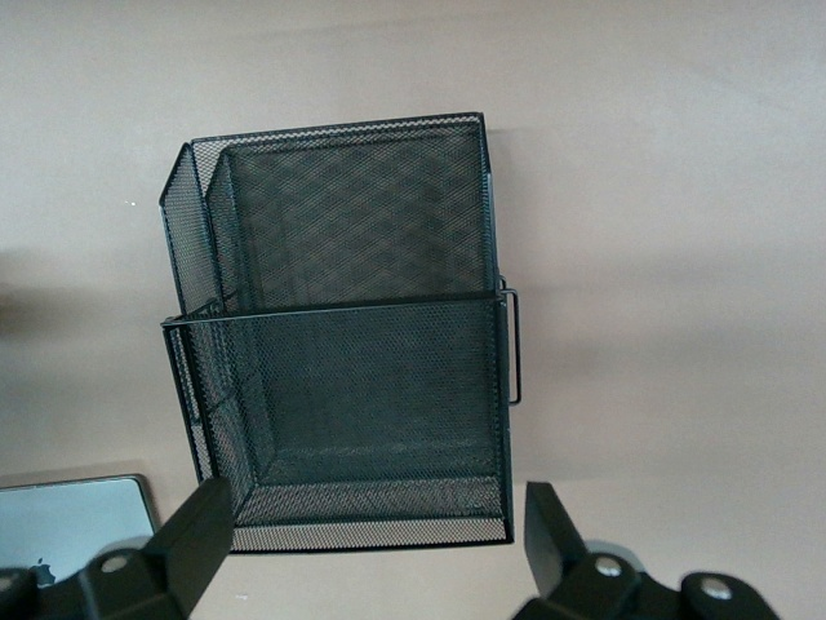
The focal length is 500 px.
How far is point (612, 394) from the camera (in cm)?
51.9
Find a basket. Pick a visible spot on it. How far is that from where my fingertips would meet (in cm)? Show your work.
Where the fingertips would meet: at (383, 494), depth: about 16.4 cm
Basket: at (337, 341), depth: about 51.4 cm
Ahead = object depth - fingertip depth = 51.4 - 16.4 = 35.0 cm
Right of the fingertips: about -7.0 cm
Down from the fingertips: about -2.9 cm
Distance = sqrt(ahead^2 + right^2 + down^2) = sqrt(35.0^2 + (-7.0)^2 + (-2.9)^2) = 35.8 cm
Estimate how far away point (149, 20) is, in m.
0.456
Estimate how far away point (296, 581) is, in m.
0.595
